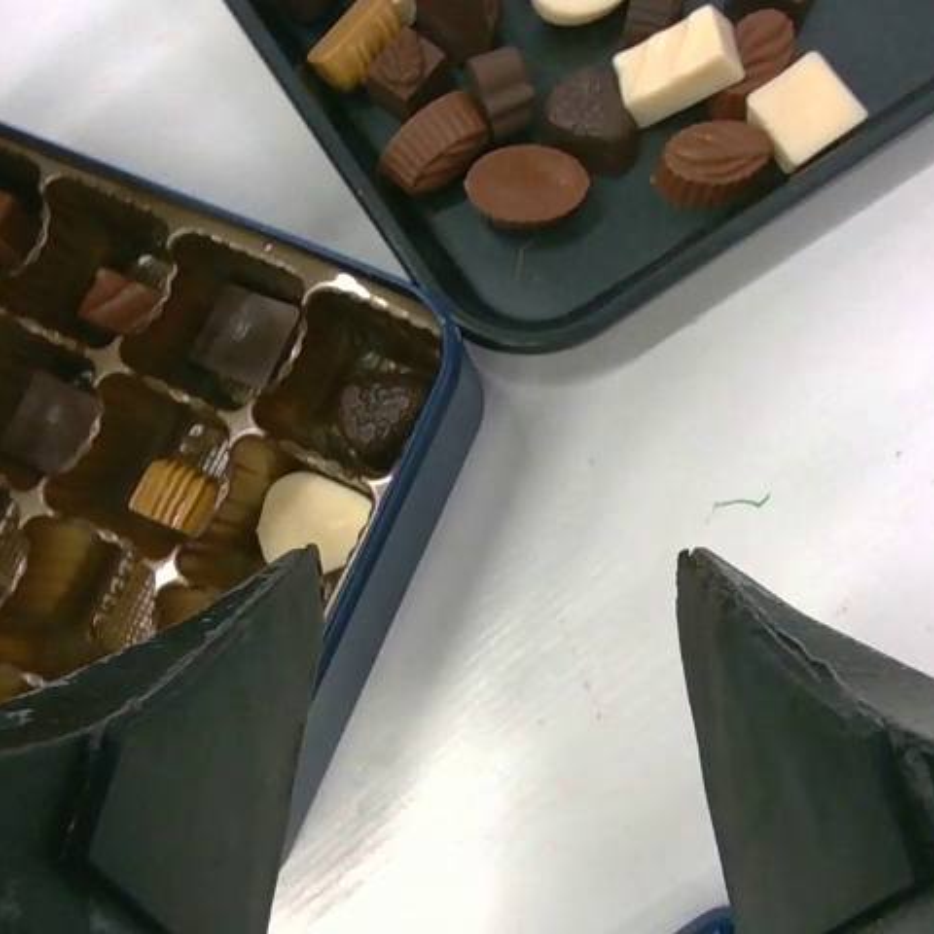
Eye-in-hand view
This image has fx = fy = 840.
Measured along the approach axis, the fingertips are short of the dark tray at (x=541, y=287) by 0.13 meters.
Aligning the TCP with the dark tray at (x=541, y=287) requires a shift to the right.
